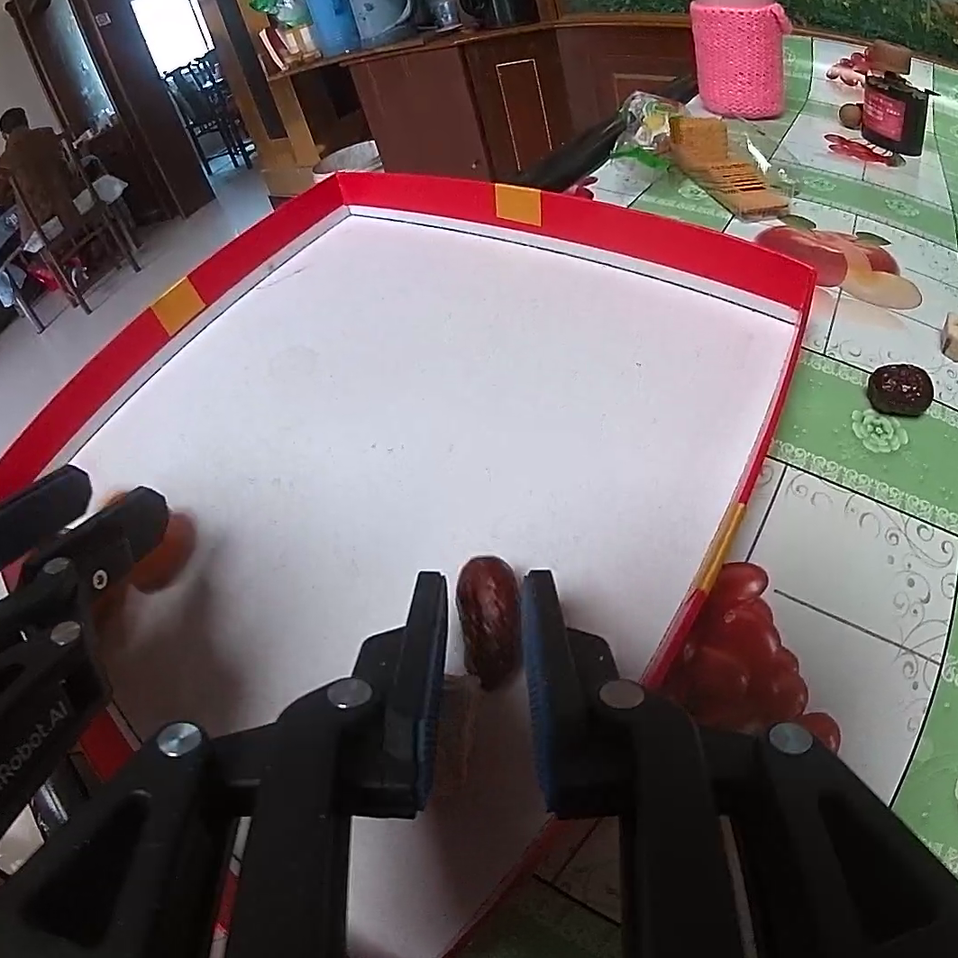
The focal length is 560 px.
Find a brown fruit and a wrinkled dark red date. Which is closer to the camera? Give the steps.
Brown fruit: at (488, 597), depth ~ 12.7 cm
Wrinkled dark red date: at (898, 390), depth ~ 14.9 cm
Comparison: 12.7 < 14.9
Closer to the camera: brown fruit
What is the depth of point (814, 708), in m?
0.109
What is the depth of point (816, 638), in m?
0.120
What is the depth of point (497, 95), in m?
1.215
